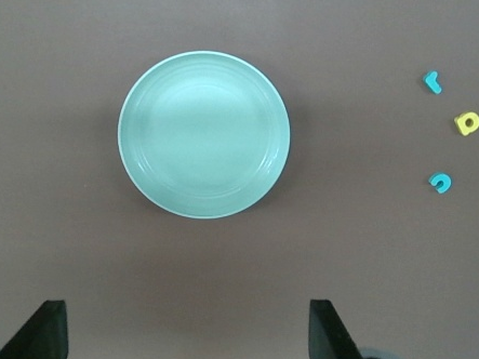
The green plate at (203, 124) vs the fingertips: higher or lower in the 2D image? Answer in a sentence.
The green plate at (203, 124) is higher in the 2D image.
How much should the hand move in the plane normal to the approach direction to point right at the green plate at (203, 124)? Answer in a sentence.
Move the gripper 4 mm left and 65 mm up.
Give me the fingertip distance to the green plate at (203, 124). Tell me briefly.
approx 344 mm
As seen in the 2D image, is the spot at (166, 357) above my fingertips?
No.
